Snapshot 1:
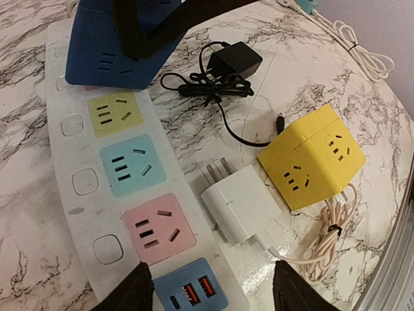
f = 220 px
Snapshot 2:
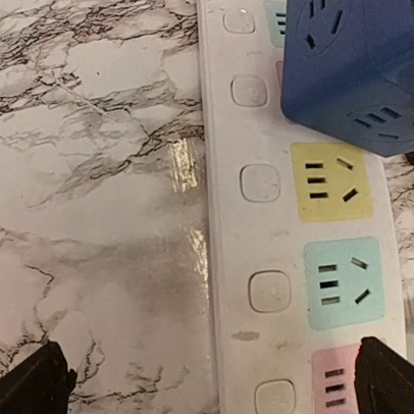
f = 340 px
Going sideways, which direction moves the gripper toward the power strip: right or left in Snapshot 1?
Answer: Left.
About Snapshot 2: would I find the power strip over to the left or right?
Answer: Right.
